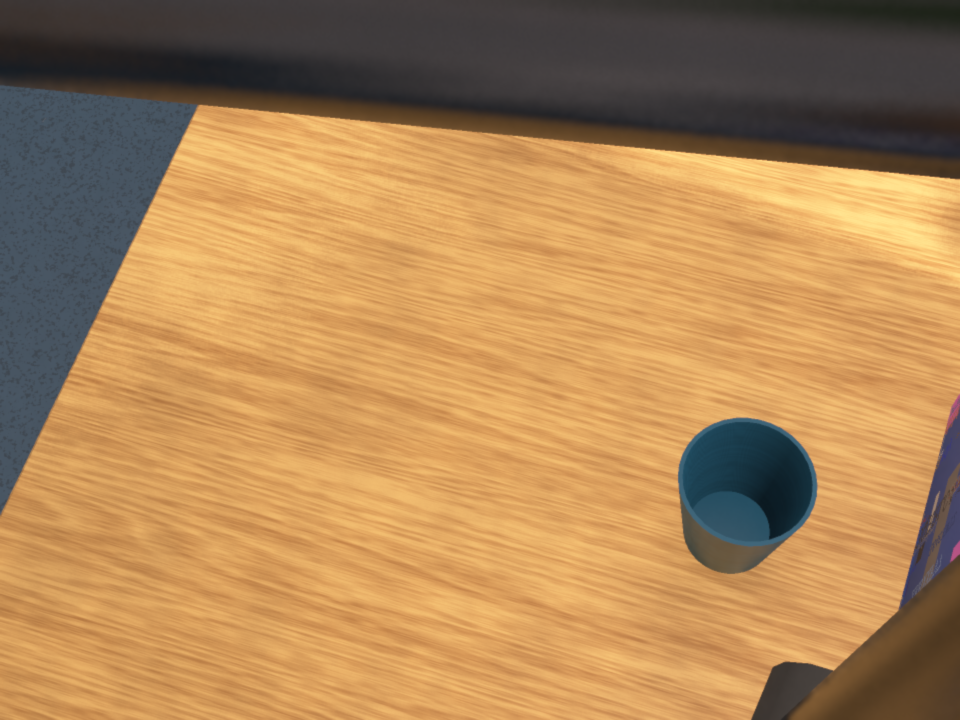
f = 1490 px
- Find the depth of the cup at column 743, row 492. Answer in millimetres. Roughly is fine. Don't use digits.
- one thousand twenty-four millimetres
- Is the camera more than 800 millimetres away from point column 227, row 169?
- yes
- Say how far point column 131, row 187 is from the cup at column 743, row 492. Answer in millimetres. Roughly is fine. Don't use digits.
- one thousand one hundred eighty-two millimetres
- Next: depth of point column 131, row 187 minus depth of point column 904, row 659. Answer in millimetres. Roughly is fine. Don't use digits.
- one thousand four hundred eleven millimetres
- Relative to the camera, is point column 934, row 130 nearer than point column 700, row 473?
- yes
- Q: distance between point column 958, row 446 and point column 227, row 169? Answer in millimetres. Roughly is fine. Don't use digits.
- five hundred seventy-eight millimetres
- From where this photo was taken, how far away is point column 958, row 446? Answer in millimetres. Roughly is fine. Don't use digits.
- nine hundred sixty-eight millimetres
